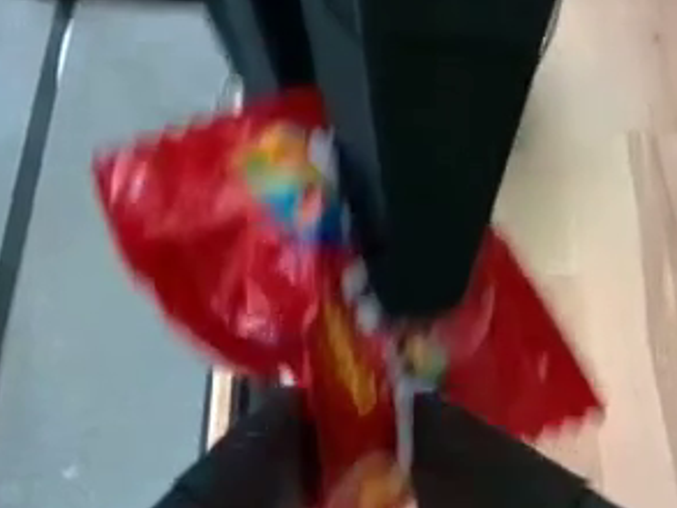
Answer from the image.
Query: Verify: the spot at (188, 172) has smaller depth from the camera than the spot at (613, 490). Format: JSON
Result: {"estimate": true}
Query: Guess how far the spot at (42, 269) is from the lens. Report lengths in cm. Format: JSON
Result: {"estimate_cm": 169.6}
Query: Can you tell if the spot at (615, 1) is closer to the camera than the spot at (209, 245)? Format: JSON
Result: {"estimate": false}
Query: Camera-to-spot at (421, 70) range? Report lengths in cm. Format: JSON
Result: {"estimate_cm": 9.0}
